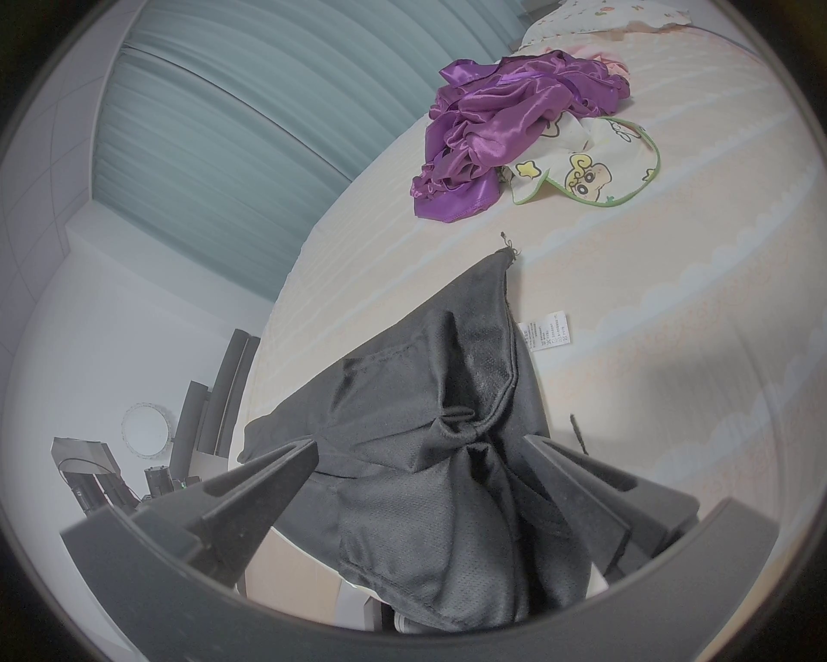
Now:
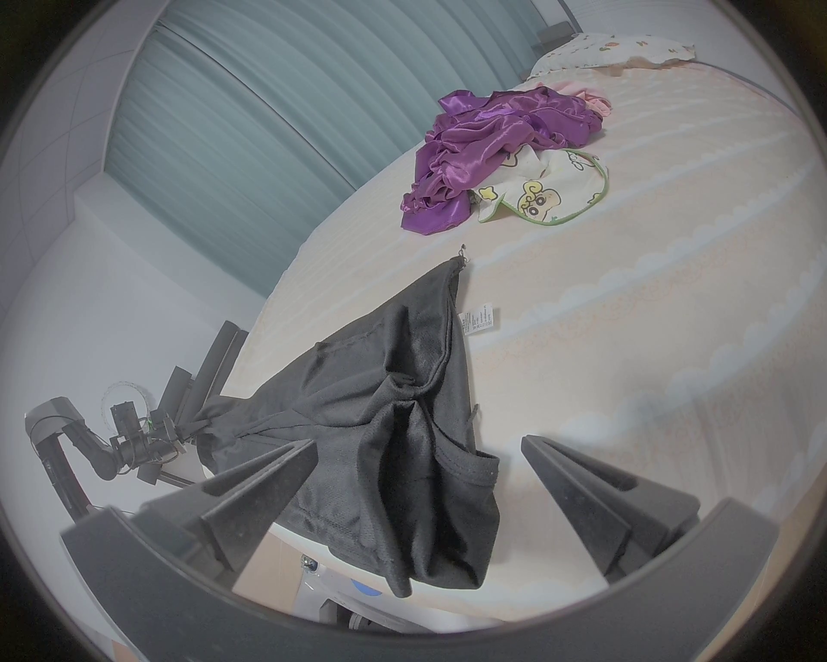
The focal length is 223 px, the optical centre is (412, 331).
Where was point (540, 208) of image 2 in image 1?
[590, 186]
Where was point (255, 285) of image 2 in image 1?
[262, 291]
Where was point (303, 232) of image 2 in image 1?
[304, 231]
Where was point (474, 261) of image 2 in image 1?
[523, 253]
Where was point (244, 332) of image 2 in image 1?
[255, 339]
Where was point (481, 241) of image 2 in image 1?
[526, 227]
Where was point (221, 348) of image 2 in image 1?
[235, 356]
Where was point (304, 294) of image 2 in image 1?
[314, 298]
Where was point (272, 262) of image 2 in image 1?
[275, 265]
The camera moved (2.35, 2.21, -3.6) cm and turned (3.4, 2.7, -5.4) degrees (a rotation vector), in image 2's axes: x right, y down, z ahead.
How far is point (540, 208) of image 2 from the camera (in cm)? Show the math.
Match in image 1: (590, 186)
Lens distortion: too large to triangulate
Depth ≈ 17.5 cm
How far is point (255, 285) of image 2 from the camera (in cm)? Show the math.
Match in image 1: (262, 291)
Lens distortion: too large to triangulate
Depth ≈ 205.8 cm
